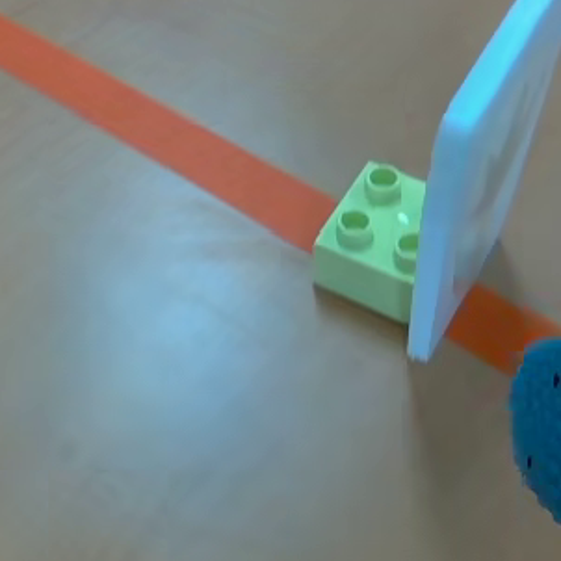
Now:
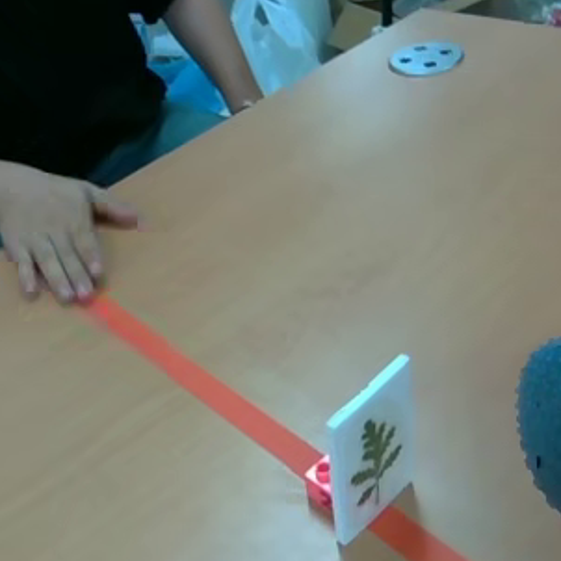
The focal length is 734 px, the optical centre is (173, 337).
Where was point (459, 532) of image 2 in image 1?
[558, 285]
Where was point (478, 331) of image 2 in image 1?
out of view
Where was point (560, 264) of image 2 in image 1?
out of view
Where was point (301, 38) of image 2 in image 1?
out of view
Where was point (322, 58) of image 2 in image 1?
out of view
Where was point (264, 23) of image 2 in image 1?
out of view
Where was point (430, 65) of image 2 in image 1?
out of view
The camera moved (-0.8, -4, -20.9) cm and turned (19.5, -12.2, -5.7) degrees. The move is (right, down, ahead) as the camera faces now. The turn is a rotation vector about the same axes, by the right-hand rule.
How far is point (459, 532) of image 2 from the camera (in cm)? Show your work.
Match in image 1: (558, 285)
Lens distortion: small
Corrected for the turn = (558, 285) rotated by (-19.5, 12.2, 5.7) degrees = (804, 610)
Disparity in x = 804 − 459 = 345 px
Pixels from centre = 804 − 173 = 631 px
Depth = (focal length × move right − pixels from centre × move ahead) ÷ disparity = (734 × (-0.8) − 631 × (-20.9)) ÷ 345 = (-587.2 − (-13187.9)) ÷ 345 = 12600.7 ÷ 345 = 36.5 cm
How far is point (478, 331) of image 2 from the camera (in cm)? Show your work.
Match in image 1: out of view, so can't triangulate
Depth by eye ≈ 46.6 cm
